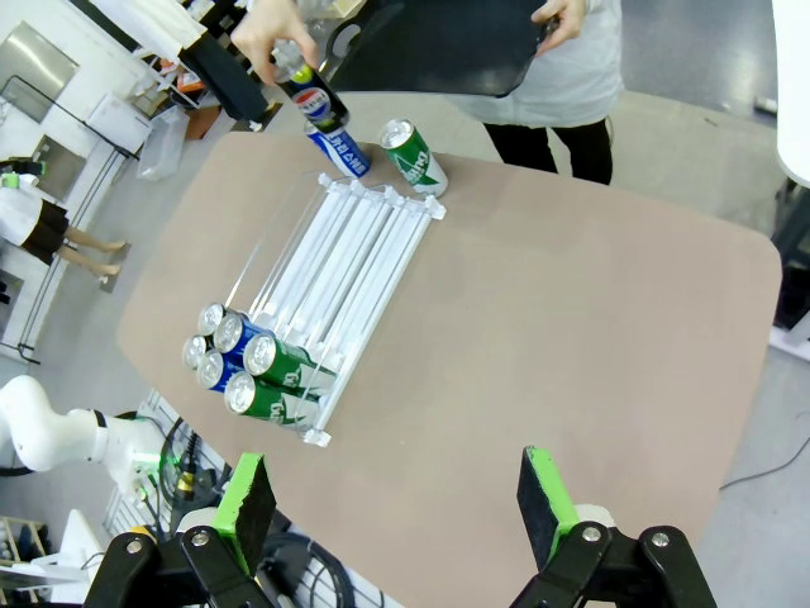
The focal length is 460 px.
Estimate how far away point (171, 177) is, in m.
2.915
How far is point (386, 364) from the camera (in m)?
0.616
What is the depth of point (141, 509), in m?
0.919
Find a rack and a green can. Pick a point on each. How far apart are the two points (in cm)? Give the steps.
Rack: pixel (324, 294), depth ≈ 69.7 cm
Green can: pixel (403, 145), depth ≈ 56.7 cm
Offset across the image ≈ 22.3 cm
Depth offset = 69.7 - 56.7 = 13.0 cm
Total distance = √(offset across the image² + depth offset²) = √(22.3² + 13.0²) = 25.8 cm
